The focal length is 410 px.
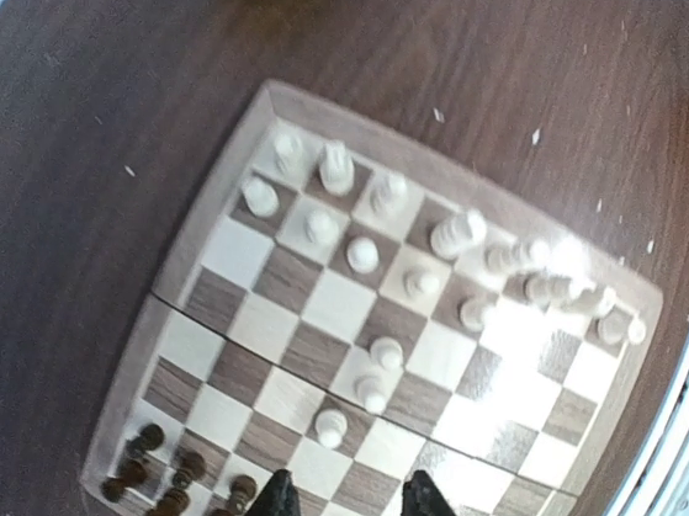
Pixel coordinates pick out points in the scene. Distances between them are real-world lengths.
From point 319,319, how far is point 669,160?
0.29 m

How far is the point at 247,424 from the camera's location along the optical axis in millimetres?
209

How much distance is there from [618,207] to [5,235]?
45.3 centimetres

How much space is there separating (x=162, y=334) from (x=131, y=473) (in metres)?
0.09

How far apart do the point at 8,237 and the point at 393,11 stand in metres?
0.33

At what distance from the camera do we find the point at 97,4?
26.7 centimetres

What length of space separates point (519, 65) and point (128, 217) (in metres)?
0.29

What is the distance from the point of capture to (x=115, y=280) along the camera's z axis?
243mm

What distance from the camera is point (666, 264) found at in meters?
0.24

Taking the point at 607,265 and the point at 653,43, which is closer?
the point at 607,265

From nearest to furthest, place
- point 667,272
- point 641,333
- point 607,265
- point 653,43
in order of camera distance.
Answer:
point 641,333
point 607,265
point 667,272
point 653,43

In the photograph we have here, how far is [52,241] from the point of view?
9.69 inches

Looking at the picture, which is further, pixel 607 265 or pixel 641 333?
pixel 607 265

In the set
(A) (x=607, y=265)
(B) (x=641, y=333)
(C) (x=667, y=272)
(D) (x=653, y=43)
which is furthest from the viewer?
(D) (x=653, y=43)

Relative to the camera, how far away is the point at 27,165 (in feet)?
0.83

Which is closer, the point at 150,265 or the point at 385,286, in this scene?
the point at 385,286

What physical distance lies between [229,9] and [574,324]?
12.46 inches

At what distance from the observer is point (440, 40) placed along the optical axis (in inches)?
10.22

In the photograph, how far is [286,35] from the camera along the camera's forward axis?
26.0 cm

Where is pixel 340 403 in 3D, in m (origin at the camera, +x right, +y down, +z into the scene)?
(-0.002, 0.077, 0.210)

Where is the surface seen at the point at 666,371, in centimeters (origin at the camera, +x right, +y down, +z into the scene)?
(23.8, 8.1, 23.5)

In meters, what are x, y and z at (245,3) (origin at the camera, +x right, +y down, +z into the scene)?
(-0.073, -0.190, 0.264)

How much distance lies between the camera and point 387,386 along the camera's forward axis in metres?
0.21
